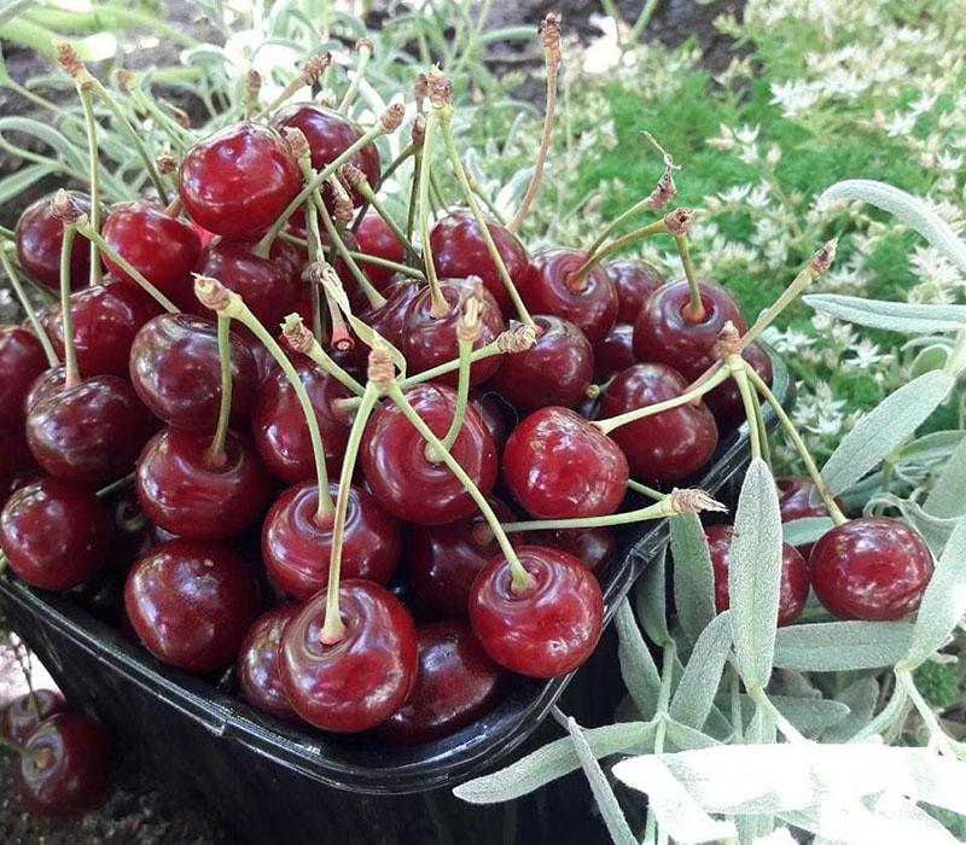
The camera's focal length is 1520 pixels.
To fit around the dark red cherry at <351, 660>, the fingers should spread 0.022 m.
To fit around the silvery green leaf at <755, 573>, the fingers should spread 0.009 m.
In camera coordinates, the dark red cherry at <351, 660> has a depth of 0.242 m.
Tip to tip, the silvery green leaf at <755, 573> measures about 0.039 m.
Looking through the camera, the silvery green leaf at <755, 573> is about 0.261 m away.
